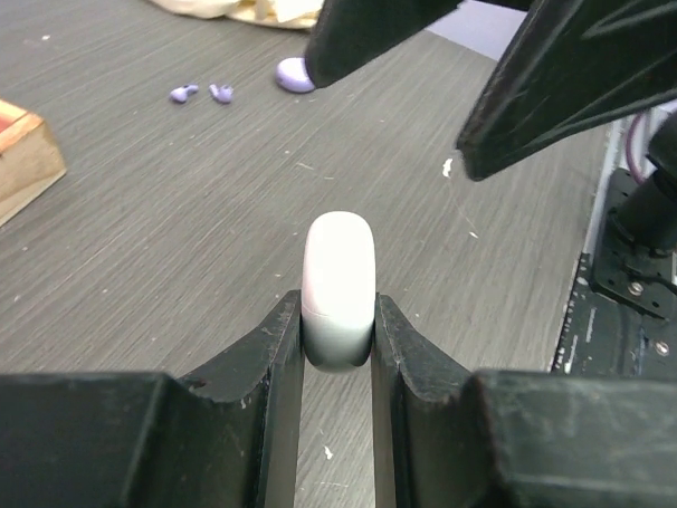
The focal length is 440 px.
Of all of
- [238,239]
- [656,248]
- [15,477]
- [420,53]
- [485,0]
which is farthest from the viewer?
[420,53]

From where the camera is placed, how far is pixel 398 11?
0.156 metres

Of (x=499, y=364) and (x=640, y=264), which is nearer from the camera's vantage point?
(x=499, y=364)

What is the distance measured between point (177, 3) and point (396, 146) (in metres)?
0.339

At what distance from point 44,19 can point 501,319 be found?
58.1 centimetres

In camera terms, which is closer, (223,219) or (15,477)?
(15,477)

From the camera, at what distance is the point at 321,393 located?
28.7 centimetres

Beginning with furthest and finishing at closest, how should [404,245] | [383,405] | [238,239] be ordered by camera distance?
[404,245] → [238,239] → [383,405]

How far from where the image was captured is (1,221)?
12.59 inches

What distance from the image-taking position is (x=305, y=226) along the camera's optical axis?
372 millimetres

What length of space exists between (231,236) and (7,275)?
0.155 metres

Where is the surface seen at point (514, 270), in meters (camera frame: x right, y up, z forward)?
(0.155, -0.015, 0.383)

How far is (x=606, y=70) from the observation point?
106mm

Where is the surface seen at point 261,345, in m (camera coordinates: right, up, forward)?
(-0.017, -0.020, 0.096)

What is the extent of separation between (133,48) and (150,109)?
0.116 m

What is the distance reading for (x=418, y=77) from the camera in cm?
55.9

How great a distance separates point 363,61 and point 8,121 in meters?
0.296

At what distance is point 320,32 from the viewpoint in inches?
5.73

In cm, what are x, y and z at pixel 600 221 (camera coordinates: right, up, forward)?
(26.8, 3.3, 44.2)

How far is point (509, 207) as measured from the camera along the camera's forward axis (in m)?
0.434

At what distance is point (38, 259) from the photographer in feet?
1.018

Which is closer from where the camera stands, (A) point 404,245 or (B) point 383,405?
(B) point 383,405

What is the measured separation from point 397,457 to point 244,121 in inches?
16.65
